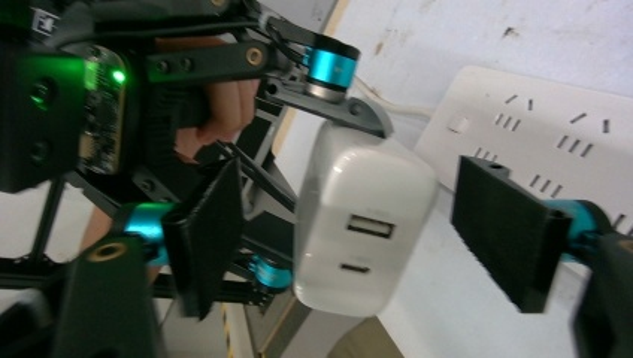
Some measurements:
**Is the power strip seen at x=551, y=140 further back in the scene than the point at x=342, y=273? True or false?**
true

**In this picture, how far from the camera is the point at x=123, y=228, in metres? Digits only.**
0.071

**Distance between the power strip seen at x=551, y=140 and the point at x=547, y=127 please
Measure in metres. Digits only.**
0.009

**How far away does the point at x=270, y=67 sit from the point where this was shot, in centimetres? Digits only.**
10.8

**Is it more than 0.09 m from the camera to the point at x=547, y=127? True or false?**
true

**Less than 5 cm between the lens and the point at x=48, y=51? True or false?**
false

